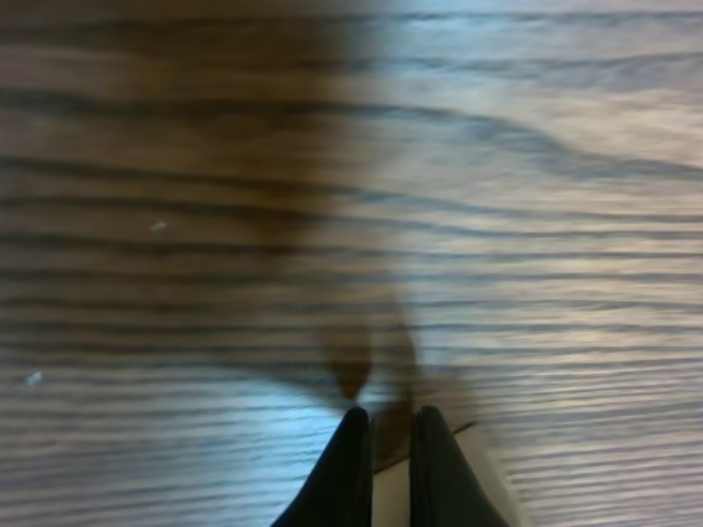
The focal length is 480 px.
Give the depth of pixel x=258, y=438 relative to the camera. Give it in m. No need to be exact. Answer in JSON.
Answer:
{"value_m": 0.10}
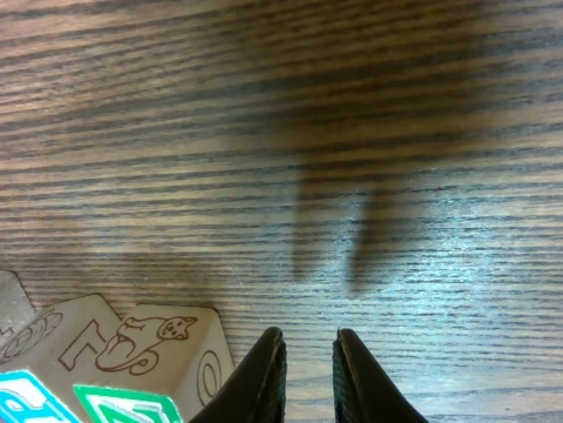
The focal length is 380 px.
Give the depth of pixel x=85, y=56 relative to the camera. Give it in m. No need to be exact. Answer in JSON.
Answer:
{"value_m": 0.09}
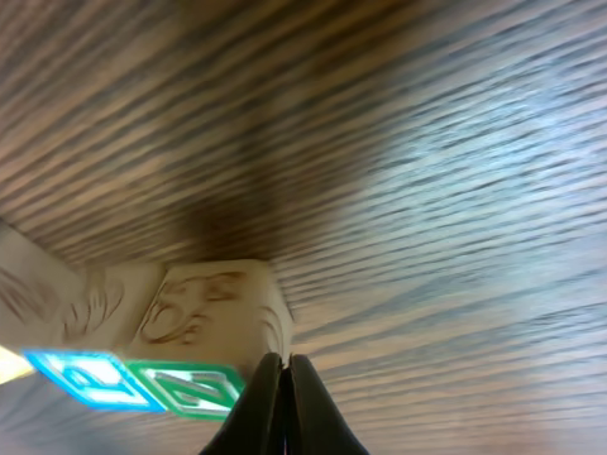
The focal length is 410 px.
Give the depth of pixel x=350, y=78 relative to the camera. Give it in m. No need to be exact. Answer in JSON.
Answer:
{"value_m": 0.07}
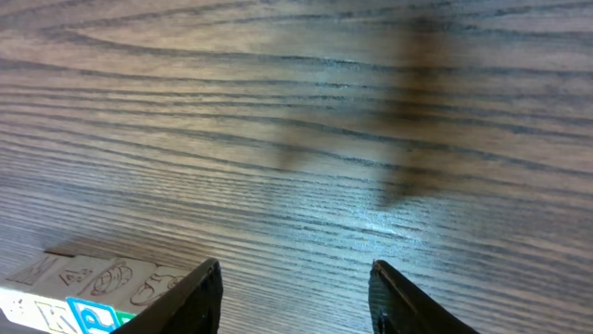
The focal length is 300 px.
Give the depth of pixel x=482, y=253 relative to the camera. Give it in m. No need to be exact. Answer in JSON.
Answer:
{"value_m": 0.11}
